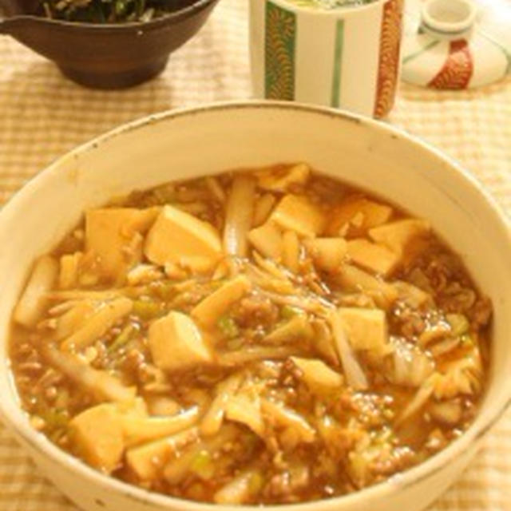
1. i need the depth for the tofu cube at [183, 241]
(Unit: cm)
About 62.3 cm.
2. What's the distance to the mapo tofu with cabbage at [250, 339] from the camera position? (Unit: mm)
About 588 mm.
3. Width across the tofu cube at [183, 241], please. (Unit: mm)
About 20 mm.
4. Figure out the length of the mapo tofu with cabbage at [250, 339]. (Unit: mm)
About 172 mm.
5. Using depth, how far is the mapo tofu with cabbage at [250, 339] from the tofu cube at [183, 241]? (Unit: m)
About 0.057 m.
